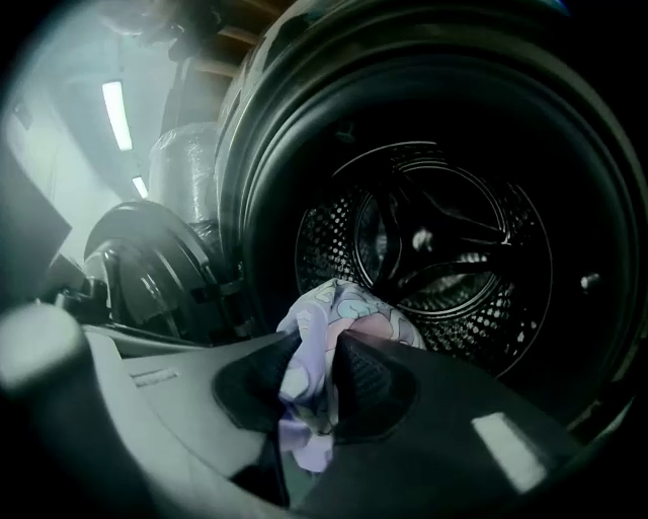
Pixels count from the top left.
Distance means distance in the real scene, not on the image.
1. Calculate the distance from the point at (397,195) to the point at (351,199).
about 0.150 meters
2. So how far away from us is the point at (205,300) in this picture?
about 0.204 meters
3. Please give distance of the point at (220,308) from the point at (376,231).
about 0.495 meters
4. I want to know how far the point at (419,232) is from the point at (205,300).
about 0.587 meters
5. Compare the point at (220,308) with the point at (351,199): which one is closer to the camera?
the point at (220,308)
6. What's the camera's distance to the point at (397,195)?
about 0.448 meters
